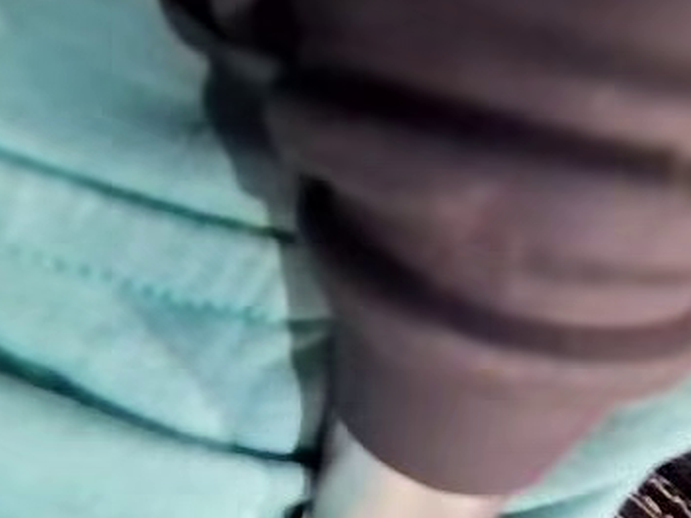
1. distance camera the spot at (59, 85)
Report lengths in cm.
6.7
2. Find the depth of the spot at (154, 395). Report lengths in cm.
6.7
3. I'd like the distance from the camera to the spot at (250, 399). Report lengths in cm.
7.1
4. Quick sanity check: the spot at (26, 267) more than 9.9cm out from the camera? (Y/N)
N
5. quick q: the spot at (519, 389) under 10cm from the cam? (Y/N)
Y
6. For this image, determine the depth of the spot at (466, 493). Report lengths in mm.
72
